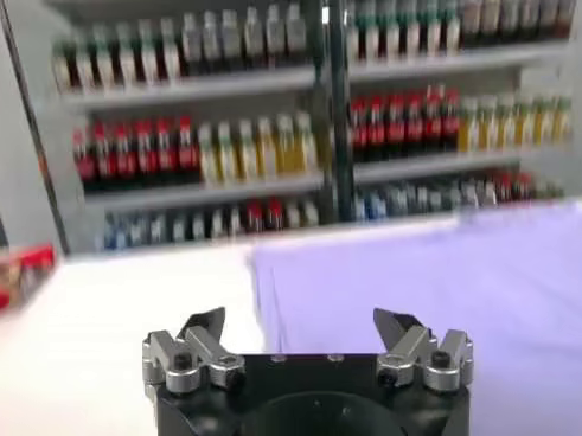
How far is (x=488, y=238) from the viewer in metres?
0.463

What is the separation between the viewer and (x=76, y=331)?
34.5 centimetres

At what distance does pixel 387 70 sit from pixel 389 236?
899 millimetres

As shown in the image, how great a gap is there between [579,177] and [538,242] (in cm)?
142.2

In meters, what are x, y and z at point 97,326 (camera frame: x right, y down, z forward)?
(-0.178, 0.100, 0.349)

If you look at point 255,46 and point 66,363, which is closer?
point 66,363

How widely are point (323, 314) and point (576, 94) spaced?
1.644 meters

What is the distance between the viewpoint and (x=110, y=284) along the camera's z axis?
410mm

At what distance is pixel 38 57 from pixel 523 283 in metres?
1.433

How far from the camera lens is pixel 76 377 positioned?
295 millimetres

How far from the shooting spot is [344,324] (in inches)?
13.42

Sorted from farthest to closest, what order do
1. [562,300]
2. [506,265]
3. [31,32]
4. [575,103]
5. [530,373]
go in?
[575,103] → [31,32] → [506,265] → [562,300] → [530,373]

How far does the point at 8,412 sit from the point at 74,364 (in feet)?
0.170

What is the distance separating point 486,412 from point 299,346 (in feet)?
0.451

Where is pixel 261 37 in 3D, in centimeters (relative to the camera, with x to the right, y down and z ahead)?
(-9.3, -55.8, 121.2)

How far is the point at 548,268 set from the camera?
0.399 meters

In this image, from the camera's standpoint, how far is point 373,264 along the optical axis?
427 millimetres

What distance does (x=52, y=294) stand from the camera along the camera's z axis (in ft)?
1.309

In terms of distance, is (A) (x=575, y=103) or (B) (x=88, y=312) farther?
(A) (x=575, y=103)

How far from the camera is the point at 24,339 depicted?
33.6 cm

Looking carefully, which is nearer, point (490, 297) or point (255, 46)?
point (490, 297)

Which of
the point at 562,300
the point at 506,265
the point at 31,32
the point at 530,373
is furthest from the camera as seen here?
the point at 31,32

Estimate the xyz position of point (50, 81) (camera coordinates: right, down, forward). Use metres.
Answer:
(-0.787, -0.447, 1.243)
